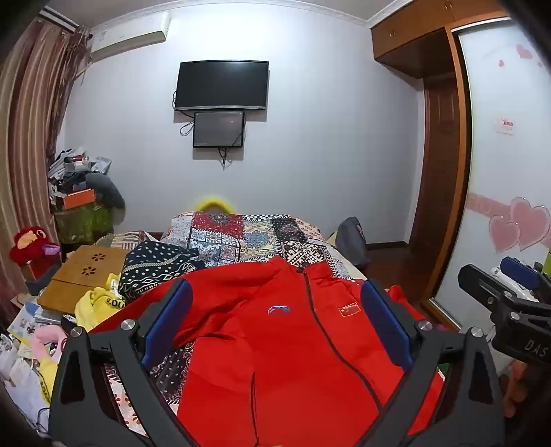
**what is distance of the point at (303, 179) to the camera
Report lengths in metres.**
Maybe 1.75 m.

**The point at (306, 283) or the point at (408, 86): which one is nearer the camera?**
The point at (306, 283).

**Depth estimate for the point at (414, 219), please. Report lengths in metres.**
Around 2.00 m.

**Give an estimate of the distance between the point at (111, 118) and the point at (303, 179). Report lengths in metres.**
Looks like 1.82 m.

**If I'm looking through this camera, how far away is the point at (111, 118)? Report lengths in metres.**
I'd estimate 1.26 m.

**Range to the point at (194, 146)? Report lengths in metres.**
Roughly 1.45 m.

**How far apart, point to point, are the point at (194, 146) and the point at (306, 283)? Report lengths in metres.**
I'd say 1.33 m.

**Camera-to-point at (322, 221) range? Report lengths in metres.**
Estimated at 1.91 m.

